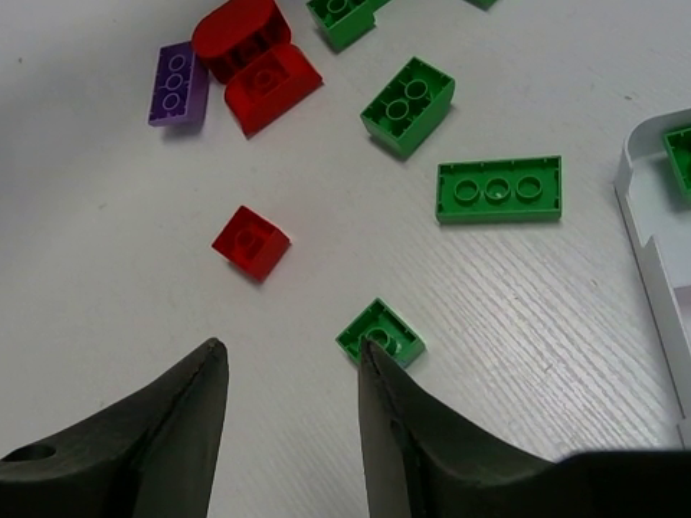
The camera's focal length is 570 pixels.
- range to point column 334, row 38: 37.3 cm
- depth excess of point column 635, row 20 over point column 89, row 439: 24.9 cm
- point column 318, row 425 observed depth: 30.2 cm
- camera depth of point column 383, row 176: 34.3 cm
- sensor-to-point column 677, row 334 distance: 24.0 cm
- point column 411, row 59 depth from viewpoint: 33.7 cm
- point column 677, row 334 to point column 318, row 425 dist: 17.5 cm
